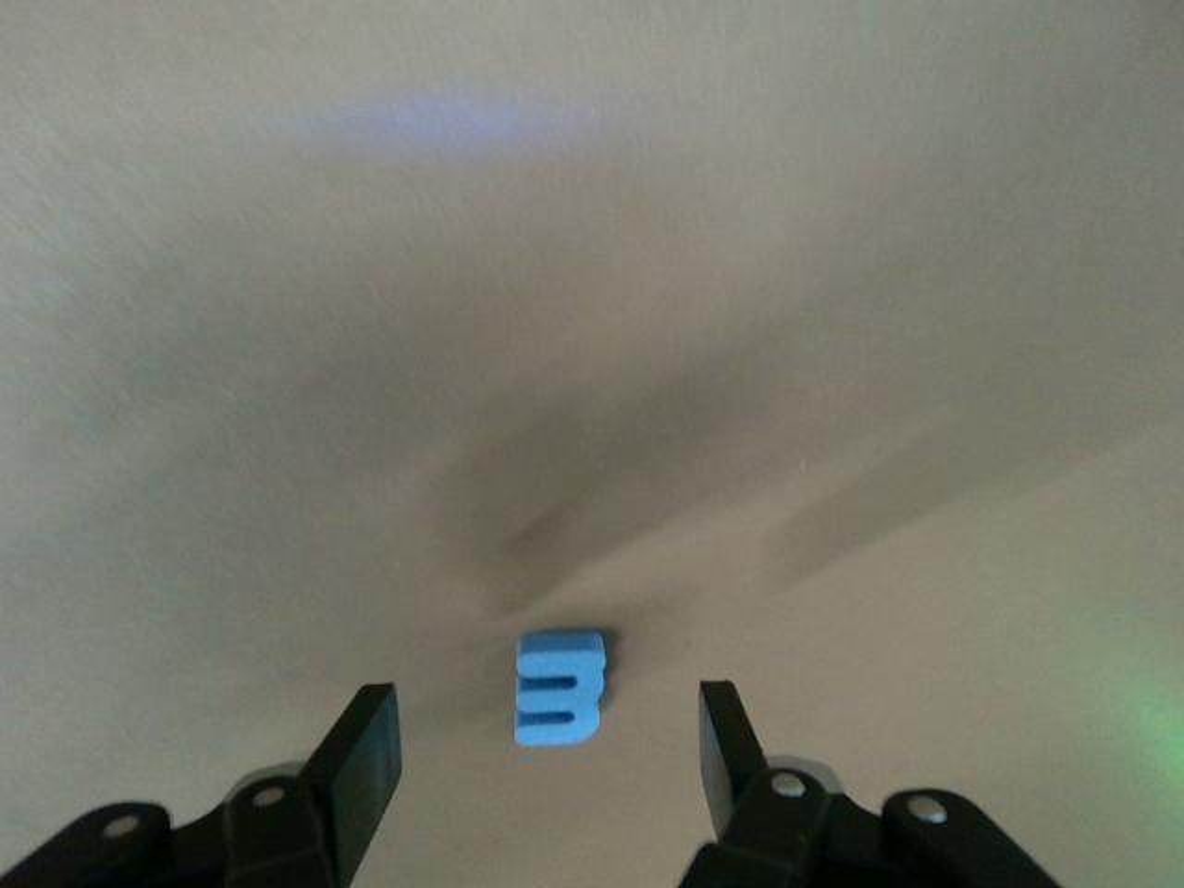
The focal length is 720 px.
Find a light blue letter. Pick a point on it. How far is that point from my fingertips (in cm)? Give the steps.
Where the fingertips would meet: at (548, 707), depth ≈ 16.4 cm
Light blue letter: at (561, 687), depth ≈ 19.7 cm
Forward = object depth − fingertip depth = 19.7 − 16.4 = 3.3 cm
Right of the fingertips ≈ 0.1 cm
Down from the fingertips ≈ 0.7 cm
Distance = √(forward² + right² + down²) = √(3.3² + 0.1² + 0.7²) = 3.4 cm
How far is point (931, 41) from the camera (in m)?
0.134
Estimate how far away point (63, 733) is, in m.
0.191
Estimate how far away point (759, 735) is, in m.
0.226
